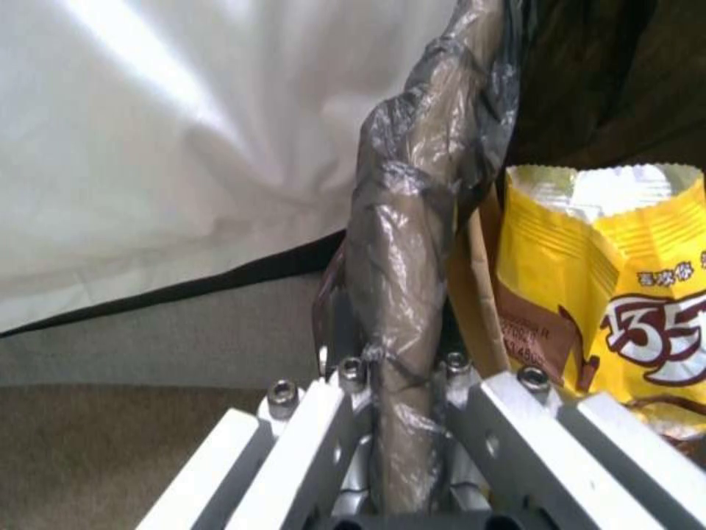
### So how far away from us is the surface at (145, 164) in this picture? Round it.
Close to 15 cm.

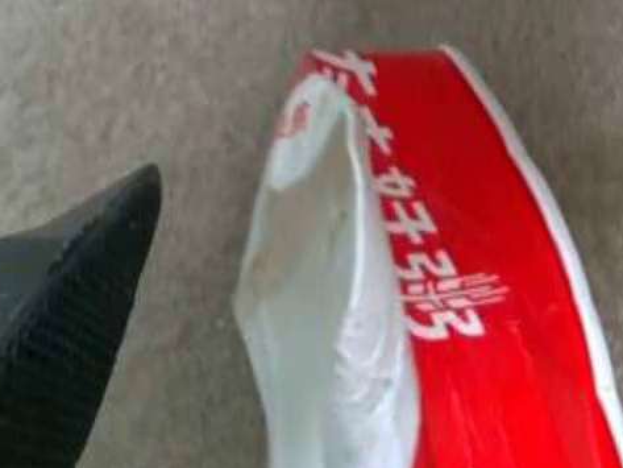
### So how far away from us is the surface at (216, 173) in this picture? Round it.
Close to 23 cm.

